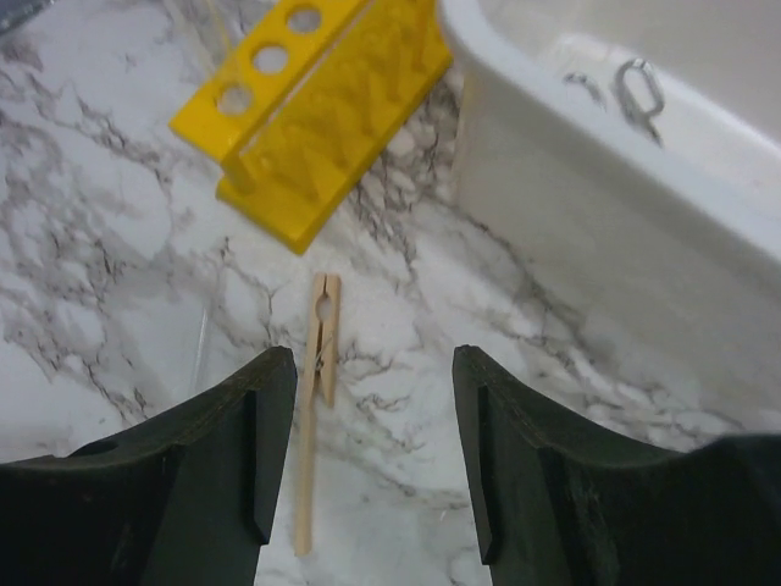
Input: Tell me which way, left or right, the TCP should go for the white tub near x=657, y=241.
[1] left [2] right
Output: [2]
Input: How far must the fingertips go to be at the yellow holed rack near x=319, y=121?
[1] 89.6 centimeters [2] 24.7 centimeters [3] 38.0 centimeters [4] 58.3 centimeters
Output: [2]
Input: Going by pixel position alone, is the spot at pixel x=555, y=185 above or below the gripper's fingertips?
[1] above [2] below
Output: [1]
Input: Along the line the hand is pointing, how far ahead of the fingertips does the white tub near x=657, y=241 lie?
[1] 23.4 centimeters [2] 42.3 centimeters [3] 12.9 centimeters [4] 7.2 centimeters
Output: [4]
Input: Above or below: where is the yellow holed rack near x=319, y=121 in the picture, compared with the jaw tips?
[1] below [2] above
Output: [2]
